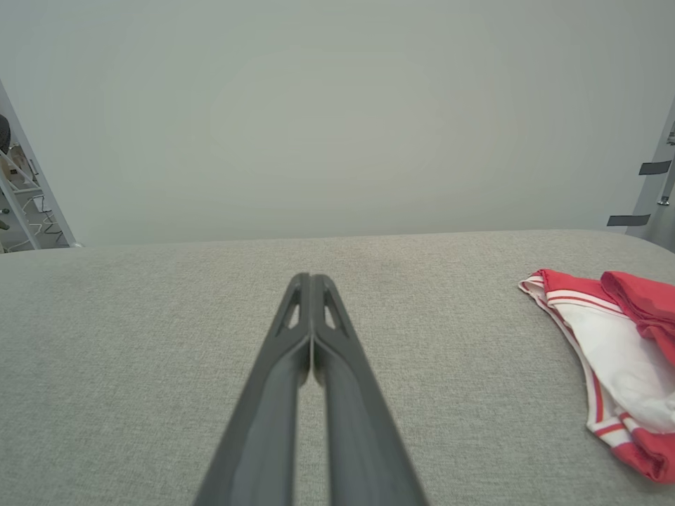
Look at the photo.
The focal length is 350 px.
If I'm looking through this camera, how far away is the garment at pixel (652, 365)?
It's roughly 0.245 m from the lens.
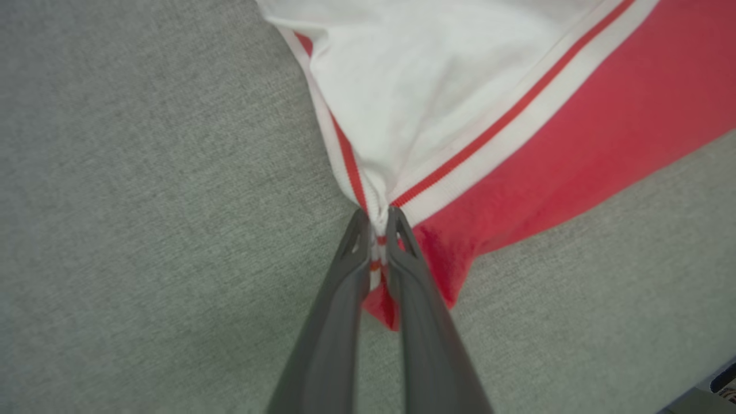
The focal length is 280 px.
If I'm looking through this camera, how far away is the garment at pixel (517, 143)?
It's roughly 0.113 m from the lens.
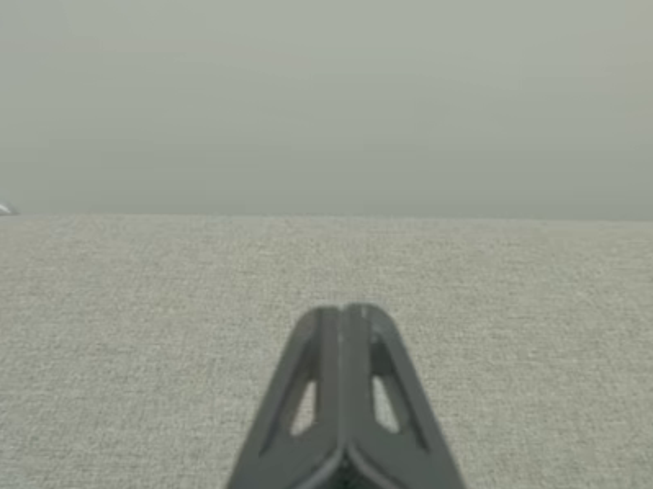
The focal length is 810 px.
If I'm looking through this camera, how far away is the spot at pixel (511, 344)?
It's roughly 0.350 m from the lens.
